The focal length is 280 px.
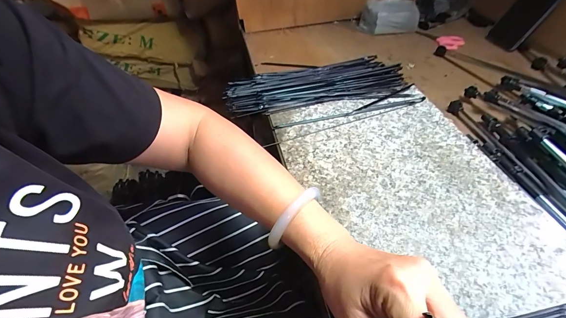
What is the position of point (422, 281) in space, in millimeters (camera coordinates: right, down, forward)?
(81, 72, 166)

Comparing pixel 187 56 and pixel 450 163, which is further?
pixel 187 56

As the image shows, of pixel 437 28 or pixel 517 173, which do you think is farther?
pixel 437 28

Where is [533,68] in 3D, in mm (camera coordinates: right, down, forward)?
(401, -146, 457)

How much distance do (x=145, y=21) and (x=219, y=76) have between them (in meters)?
0.343

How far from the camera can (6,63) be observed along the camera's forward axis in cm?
16.2

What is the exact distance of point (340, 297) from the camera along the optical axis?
7.32 inches

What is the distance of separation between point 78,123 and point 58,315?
0.130 meters

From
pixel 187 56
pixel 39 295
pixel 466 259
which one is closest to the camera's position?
pixel 39 295

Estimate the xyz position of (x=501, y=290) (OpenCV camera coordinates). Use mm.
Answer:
(196, 119, 256)

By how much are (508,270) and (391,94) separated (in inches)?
11.42

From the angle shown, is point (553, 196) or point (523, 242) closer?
point (523, 242)

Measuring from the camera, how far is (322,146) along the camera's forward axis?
15.37 inches

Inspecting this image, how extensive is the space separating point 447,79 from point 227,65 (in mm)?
812

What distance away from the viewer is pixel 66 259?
7.13 inches

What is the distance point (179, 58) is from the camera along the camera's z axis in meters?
1.159

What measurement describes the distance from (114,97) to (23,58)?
0.060 meters

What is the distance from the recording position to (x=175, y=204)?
0.435m

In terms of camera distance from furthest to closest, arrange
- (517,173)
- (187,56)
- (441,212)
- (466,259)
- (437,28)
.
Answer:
(187,56), (437,28), (517,173), (441,212), (466,259)

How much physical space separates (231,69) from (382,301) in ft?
3.506

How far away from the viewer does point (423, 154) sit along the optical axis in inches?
14.70

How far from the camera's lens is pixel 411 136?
1.304 feet

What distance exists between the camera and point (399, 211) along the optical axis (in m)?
0.314
